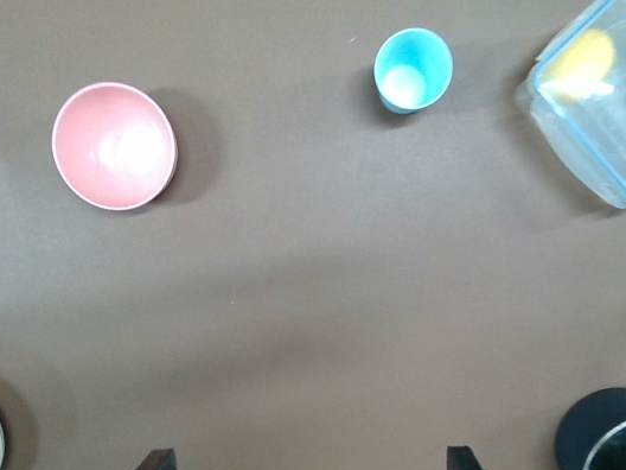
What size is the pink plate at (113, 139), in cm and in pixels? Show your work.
Physical size: about 13.6 cm
Edge pixels: (72, 188), (155, 104)
Size in pixels = sqrt((155 - 72)^2 + (188 - 104)^2) = 118 px
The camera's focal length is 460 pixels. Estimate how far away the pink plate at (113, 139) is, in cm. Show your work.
Distance = focal length * physical size / size in pixels = 460 * 13.6 / 118 = 53.0 cm
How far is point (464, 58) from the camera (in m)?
0.529
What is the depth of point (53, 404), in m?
0.614
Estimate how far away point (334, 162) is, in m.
0.553
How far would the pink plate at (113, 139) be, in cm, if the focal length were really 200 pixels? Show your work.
Distance = focal length * physical size / size in pixels = 200 * 13.6 / 118 = 23.1 cm
